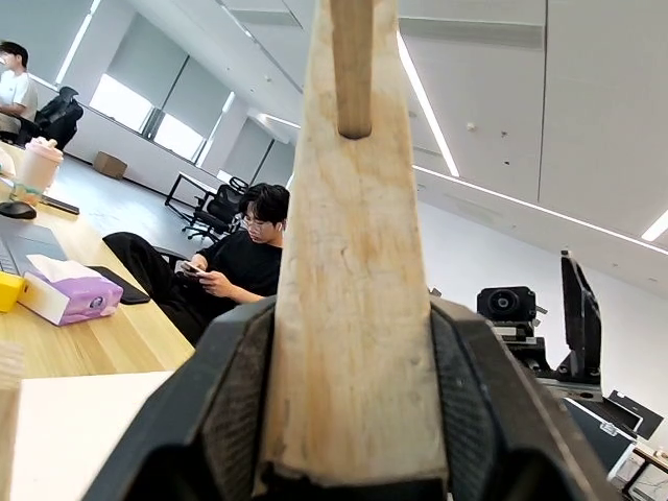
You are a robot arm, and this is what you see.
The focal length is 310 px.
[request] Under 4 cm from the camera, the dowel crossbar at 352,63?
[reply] no
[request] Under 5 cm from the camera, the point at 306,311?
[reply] no
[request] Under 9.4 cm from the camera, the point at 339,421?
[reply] yes
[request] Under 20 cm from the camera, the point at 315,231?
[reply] yes
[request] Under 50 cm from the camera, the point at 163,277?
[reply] no
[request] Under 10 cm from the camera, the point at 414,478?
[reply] yes
